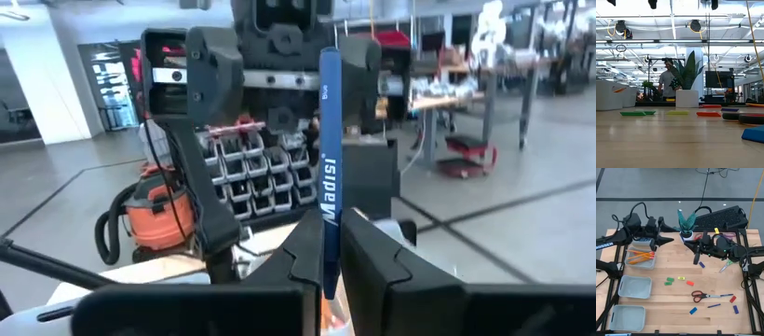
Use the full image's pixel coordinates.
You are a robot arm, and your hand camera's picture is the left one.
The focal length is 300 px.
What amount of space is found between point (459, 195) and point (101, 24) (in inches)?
212.26

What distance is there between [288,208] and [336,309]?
1.864 meters

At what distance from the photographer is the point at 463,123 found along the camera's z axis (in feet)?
12.781

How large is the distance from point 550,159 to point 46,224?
16.168ft

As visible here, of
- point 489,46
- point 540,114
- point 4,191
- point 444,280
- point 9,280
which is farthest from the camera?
point 540,114

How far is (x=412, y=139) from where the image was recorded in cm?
395.5

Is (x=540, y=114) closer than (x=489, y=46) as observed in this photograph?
No

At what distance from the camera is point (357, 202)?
205.0 cm

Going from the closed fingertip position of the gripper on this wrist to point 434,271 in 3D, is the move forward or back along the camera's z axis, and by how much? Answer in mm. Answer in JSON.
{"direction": "back", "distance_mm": 47}

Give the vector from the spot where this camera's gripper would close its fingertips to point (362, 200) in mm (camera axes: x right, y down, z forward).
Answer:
(418, 192, 1924)

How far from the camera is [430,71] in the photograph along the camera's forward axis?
3.734 m

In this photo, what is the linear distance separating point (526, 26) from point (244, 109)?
5.647 m

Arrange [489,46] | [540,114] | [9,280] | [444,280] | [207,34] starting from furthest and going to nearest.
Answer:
[540,114]
[489,46]
[9,280]
[207,34]
[444,280]

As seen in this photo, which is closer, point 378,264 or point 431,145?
point 378,264

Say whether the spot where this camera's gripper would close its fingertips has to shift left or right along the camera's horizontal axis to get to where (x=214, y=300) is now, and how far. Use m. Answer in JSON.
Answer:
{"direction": "left", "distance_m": 0.020}

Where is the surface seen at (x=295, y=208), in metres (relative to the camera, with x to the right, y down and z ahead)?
(-0.027, 0.298, 2.333)

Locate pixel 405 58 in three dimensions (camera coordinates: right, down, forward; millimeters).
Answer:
(76, -79, 214)

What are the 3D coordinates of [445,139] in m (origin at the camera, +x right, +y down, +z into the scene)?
(1.554, -0.321, 3.184)

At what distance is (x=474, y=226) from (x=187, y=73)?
2.394m

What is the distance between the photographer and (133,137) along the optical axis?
208.51 inches

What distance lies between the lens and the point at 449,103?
266.3 cm

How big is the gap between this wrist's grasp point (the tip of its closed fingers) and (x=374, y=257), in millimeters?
41

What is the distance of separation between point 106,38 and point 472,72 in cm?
512.8

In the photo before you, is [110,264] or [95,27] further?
[95,27]

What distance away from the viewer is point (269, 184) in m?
2.266

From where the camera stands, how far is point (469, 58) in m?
3.249

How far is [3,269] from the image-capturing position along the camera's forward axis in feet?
6.895
